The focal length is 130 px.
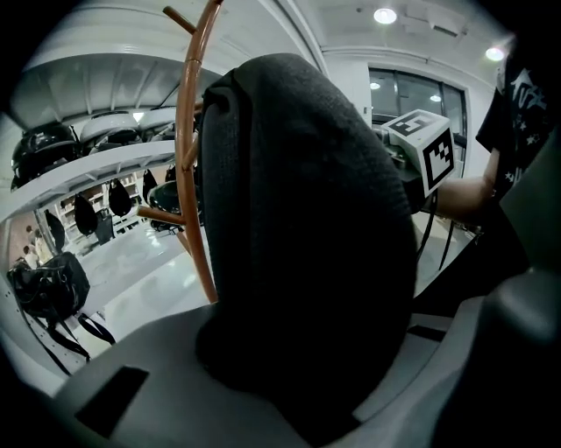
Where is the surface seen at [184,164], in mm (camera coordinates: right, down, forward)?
(-164, -99, 183)

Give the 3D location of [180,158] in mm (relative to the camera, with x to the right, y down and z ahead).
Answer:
(-171, -110, 178)

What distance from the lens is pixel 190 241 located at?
0.251m

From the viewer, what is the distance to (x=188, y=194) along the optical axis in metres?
0.211

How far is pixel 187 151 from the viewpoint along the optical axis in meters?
0.177

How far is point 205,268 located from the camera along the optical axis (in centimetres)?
28.9

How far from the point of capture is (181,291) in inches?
27.39

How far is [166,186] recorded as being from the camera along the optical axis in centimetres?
58.7

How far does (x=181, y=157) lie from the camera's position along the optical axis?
17.7 cm

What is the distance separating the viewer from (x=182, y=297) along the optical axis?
25.90 inches

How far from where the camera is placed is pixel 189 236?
245 mm
